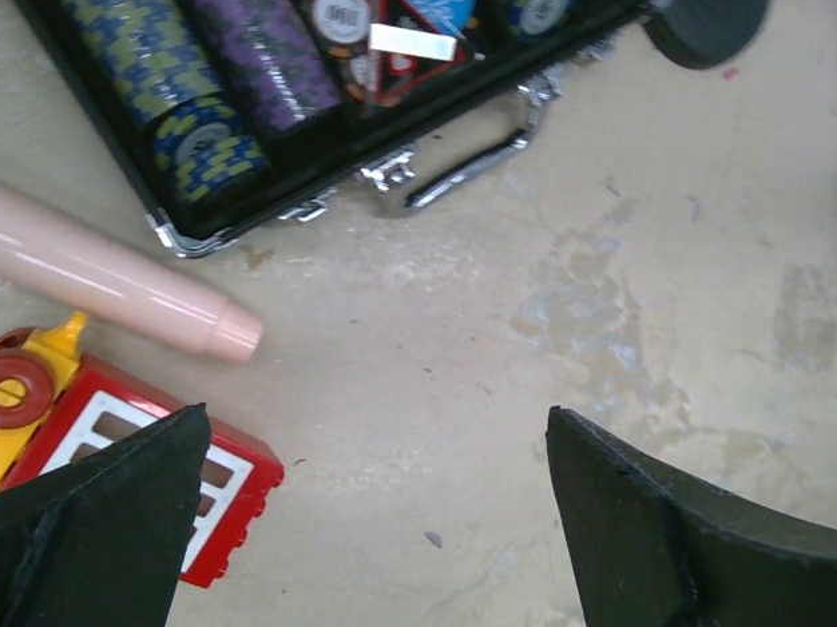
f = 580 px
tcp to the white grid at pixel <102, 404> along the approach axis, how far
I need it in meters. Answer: 0.043 meters
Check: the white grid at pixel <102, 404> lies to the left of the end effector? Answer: Yes
